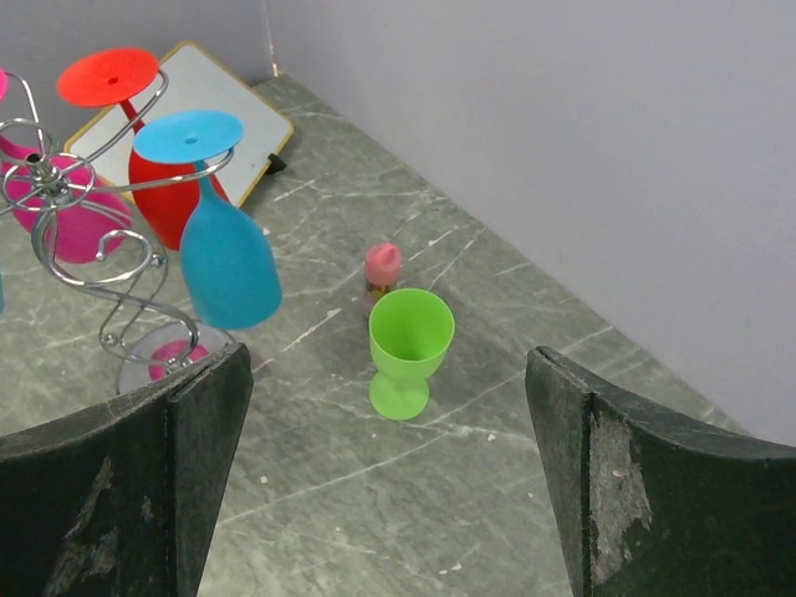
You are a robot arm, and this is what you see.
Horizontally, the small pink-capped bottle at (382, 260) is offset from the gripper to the left.
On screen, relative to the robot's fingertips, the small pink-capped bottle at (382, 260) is higher.
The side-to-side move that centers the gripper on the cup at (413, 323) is 9mm to the right.
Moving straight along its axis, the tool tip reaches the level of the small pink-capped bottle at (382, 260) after 305mm.
